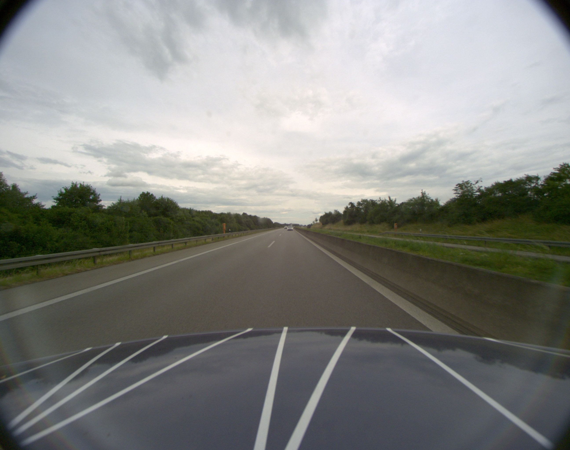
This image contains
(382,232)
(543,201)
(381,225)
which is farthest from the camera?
(381,225)

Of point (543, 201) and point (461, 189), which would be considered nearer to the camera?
point (543, 201)

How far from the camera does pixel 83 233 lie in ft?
82.2

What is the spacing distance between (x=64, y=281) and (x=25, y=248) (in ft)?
62.5

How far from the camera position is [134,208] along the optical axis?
139 feet

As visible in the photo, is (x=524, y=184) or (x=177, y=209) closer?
(x=524, y=184)

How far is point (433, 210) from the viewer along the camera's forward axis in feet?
100

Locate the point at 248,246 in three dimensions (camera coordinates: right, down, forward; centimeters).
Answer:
(-313, 160, 1681)

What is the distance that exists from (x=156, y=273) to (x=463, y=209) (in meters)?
32.4

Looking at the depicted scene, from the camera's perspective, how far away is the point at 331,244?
40.8 ft

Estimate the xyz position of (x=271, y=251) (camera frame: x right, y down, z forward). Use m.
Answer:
(-0.98, 1.58, 13.25)

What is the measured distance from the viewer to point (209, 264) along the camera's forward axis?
9134 mm

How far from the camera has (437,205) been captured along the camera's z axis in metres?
30.1

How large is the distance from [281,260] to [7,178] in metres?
44.4

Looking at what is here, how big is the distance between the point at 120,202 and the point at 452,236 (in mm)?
57063

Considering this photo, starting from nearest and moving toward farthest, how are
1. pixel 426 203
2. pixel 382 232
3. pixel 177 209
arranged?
pixel 426 203, pixel 382 232, pixel 177 209

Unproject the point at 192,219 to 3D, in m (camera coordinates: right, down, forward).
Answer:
(-28.96, -2.45, 61.98)

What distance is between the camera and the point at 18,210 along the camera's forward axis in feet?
89.5

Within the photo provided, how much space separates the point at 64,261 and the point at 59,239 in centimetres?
2138

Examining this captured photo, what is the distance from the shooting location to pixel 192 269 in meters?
8.08

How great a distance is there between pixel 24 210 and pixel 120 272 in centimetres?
3732

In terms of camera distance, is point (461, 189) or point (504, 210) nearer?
point (504, 210)

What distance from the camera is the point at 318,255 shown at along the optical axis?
1090cm
